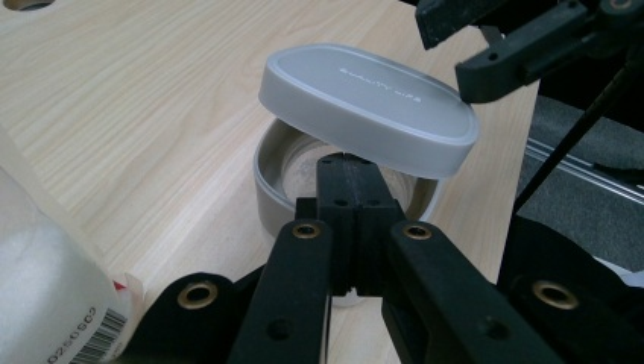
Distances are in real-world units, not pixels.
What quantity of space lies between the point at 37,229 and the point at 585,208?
4.299ft

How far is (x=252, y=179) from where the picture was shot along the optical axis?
0.25 metres

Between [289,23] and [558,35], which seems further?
[289,23]

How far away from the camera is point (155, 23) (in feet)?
1.12

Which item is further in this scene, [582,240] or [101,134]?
[582,240]

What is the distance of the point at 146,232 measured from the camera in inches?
8.51

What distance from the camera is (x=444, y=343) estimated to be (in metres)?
0.05

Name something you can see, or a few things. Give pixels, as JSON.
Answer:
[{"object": "container", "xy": [277, 199]}]

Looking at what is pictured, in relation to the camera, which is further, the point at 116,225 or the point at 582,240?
the point at 582,240

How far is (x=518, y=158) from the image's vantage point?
0.933 feet

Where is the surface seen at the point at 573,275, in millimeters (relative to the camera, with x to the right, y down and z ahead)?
(243, 90, 315)

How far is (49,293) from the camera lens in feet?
0.35

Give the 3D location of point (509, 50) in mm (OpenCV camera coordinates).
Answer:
(65, -45, 112)

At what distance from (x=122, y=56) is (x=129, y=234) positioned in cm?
19.0

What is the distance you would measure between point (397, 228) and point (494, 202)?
0.21m

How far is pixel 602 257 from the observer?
0.95 meters

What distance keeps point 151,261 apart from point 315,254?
17.7cm

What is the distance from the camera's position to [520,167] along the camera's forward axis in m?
0.28
